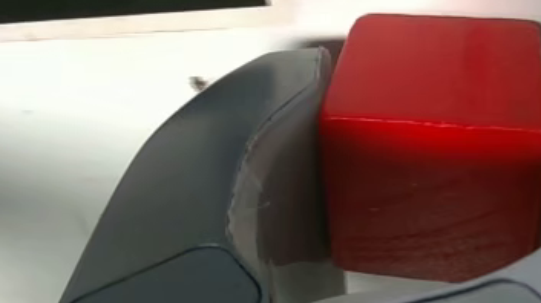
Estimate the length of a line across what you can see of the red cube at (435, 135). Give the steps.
Physical span ≈ 5.6 cm
Opposite edges: (430, 279), (440, 17)
Span in pixels = sqrt((440 - 430)^2 + (279 - 17)^2) = 262 px
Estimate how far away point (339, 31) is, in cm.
14.4
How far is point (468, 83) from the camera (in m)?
0.11
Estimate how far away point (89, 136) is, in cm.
18.3
